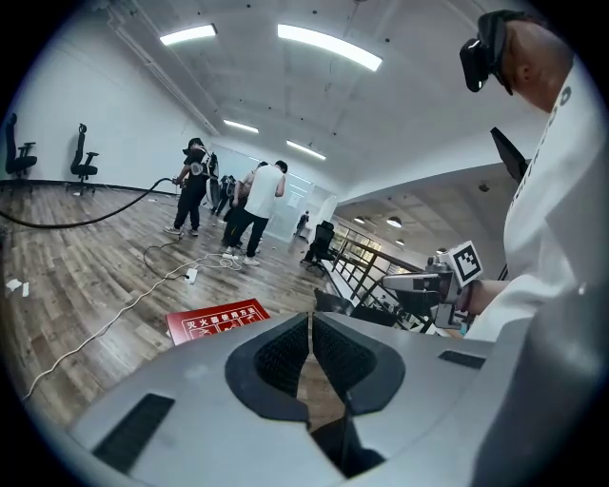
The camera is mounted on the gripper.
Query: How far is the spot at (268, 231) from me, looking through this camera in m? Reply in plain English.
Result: It's about 4.97 m away.
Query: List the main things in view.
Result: People, office chairs, ceiling lights, cables, red sign, railing, gripper
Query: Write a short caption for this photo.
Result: People working in a wood-floored room, seen past a gripper
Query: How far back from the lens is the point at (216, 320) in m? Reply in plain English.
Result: Around 0.39 m.
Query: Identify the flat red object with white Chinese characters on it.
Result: It is a fire extinguisher instruction sign.
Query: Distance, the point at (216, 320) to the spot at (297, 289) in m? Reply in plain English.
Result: About 1.70 m.
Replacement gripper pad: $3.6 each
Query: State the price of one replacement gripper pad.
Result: One replacement gripper pad costs $3.6.
